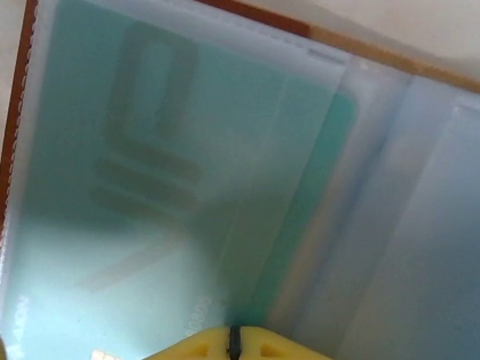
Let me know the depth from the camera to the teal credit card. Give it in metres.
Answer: The camera is 0.081 meters from the teal credit card.
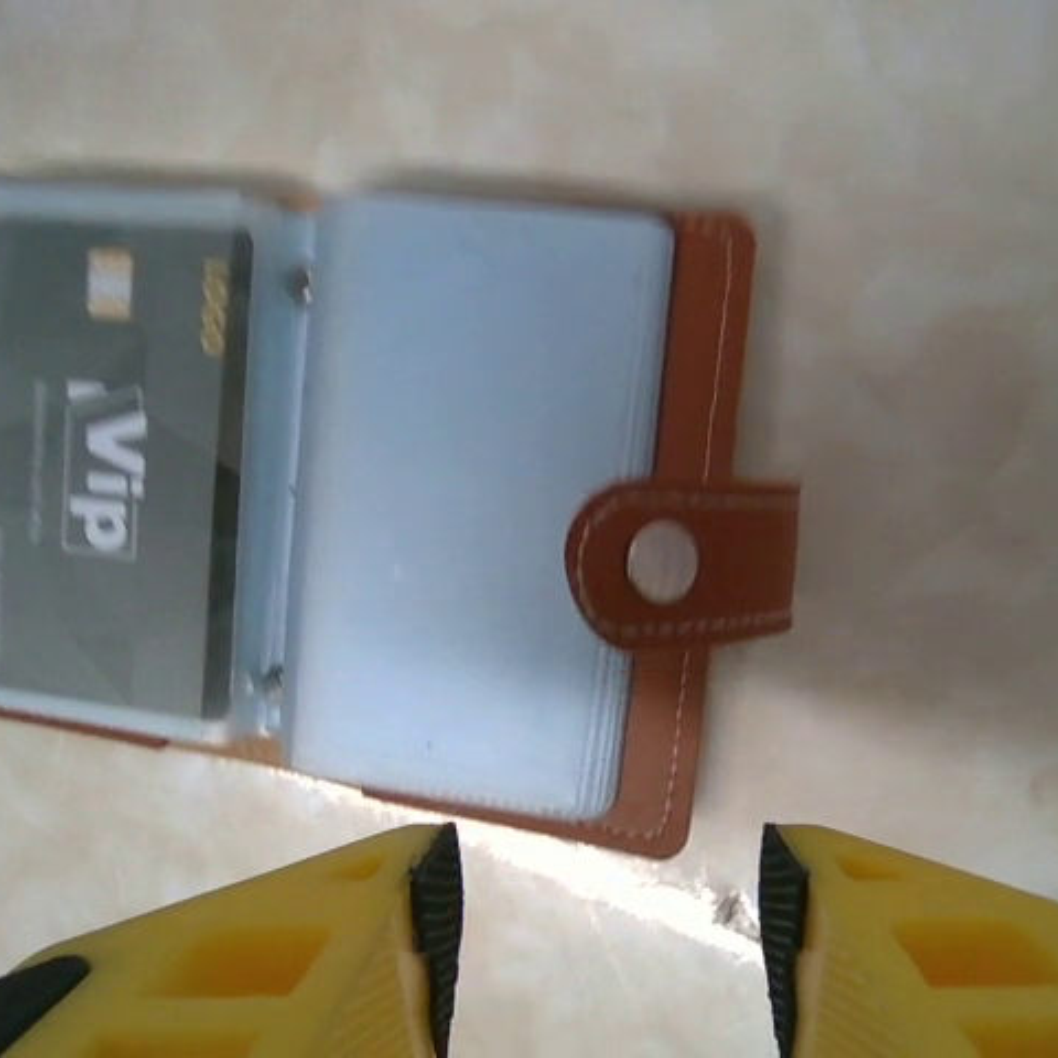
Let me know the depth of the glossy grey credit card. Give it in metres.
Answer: The camera is 0.151 meters from the glossy grey credit card.
